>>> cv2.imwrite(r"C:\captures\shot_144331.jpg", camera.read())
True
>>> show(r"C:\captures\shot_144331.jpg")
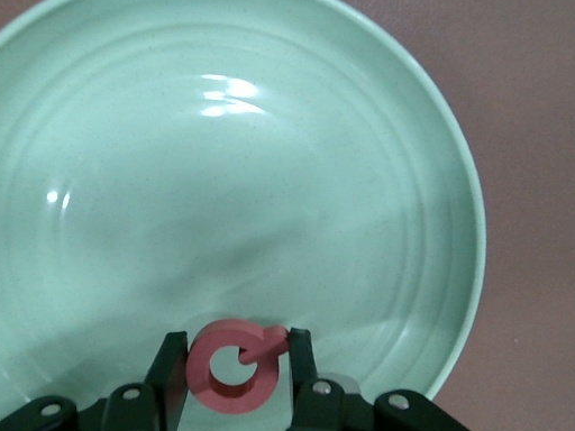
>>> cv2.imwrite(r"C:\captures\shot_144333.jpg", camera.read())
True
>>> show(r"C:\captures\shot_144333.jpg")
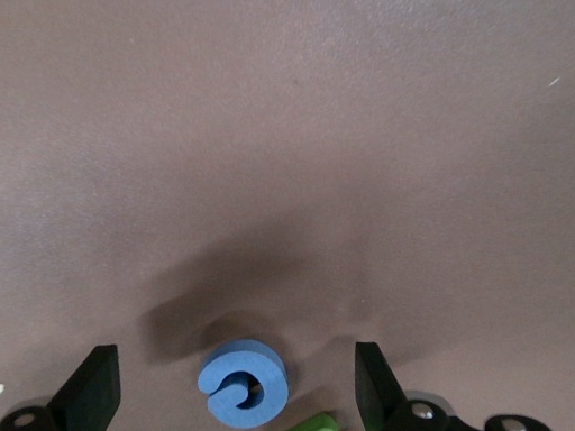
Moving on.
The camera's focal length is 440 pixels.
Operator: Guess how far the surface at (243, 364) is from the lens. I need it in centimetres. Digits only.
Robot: 15.5
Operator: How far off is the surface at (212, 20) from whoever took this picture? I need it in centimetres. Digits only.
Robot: 13.5
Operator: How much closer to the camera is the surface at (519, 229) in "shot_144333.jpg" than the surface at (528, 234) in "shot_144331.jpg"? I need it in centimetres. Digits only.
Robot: 3.2
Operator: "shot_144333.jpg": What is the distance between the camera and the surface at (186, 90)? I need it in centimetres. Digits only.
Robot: 14.0
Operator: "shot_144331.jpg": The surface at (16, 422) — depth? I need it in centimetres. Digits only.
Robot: 10.2
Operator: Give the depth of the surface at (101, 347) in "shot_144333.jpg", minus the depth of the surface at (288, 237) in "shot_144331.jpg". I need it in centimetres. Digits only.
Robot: -2.6
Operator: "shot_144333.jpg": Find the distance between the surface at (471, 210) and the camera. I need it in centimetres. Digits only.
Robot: 15.0
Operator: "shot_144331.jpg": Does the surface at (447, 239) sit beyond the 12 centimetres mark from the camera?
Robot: yep
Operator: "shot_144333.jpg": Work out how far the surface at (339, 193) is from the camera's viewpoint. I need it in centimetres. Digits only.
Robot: 14.9
